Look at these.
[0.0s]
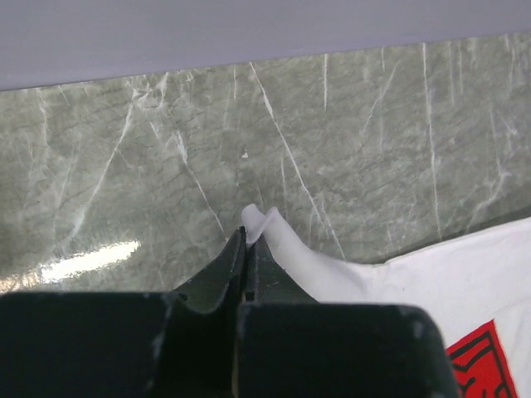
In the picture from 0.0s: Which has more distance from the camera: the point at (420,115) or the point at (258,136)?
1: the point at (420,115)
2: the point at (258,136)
1
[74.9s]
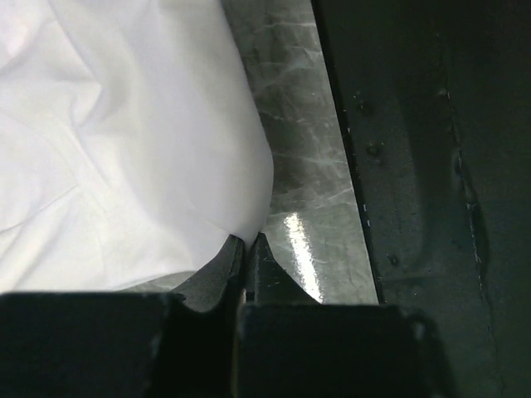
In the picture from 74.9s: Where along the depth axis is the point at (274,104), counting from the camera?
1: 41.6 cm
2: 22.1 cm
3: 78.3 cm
2
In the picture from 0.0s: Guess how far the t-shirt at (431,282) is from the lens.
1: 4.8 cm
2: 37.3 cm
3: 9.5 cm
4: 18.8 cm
2
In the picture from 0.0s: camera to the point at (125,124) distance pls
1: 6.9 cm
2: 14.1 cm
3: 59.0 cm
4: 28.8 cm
4
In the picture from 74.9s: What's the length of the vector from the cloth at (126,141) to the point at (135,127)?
1.4 cm
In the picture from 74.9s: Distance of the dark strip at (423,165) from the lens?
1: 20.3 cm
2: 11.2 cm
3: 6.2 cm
1
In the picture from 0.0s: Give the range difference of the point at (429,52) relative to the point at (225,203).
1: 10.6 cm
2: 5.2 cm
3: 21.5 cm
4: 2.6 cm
1
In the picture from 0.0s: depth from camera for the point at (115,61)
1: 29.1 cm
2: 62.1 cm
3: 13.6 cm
1
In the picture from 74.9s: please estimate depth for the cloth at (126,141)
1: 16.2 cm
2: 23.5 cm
2
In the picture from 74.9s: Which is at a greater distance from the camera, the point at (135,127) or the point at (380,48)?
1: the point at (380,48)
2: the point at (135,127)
2
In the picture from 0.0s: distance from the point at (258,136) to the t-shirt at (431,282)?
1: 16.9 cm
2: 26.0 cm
2
